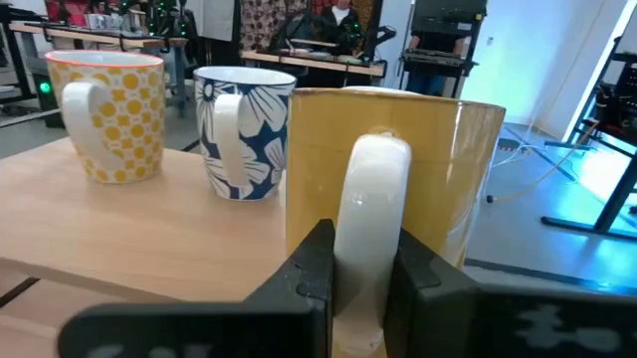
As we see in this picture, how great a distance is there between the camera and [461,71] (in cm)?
281.9

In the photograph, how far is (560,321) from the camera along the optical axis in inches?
1.39

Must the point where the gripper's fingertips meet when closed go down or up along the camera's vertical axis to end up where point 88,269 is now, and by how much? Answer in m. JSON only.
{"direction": "down", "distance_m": 0.038}

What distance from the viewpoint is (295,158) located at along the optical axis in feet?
0.40

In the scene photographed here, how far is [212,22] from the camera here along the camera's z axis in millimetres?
4796

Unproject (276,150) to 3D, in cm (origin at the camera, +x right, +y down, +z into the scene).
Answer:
(-3.4, -2.4, 26.9)

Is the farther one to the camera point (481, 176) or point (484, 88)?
point (484, 88)

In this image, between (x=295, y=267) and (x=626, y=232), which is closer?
(x=295, y=267)

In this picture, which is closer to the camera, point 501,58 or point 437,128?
point 437,128

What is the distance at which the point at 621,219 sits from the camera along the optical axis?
2547 mm

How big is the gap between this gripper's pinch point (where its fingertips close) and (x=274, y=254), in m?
0.13

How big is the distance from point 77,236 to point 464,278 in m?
0.26

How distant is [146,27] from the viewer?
133.11 inches

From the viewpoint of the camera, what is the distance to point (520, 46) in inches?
154.10

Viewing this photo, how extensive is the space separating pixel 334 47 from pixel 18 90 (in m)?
3.23

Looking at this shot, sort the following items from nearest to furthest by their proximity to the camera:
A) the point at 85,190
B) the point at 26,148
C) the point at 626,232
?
the point at 85,190 < the point at 626,232 < the point at 26,148

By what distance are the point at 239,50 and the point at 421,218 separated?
5.44m

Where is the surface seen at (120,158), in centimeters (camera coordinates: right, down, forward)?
(-17.1, -1.8, 28.1)

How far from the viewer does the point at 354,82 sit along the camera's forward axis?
10.103 ft

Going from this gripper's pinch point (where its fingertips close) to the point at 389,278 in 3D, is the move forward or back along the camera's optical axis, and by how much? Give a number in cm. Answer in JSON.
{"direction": "back", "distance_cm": 3.0}

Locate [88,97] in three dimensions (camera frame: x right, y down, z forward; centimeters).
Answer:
(-16.4, -5.9, 23.0)

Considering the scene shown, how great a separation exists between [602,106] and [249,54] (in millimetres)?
2677

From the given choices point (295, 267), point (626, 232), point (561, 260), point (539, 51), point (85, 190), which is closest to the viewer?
point (295, 267)

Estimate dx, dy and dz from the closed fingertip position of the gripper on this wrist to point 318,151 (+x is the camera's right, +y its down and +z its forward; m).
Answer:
(-0.010, -0.028, 0.004)

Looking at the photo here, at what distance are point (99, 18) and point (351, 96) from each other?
3.88 metres

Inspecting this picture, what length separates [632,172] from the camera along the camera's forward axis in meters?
2.16

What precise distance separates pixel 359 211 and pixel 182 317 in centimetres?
5.1
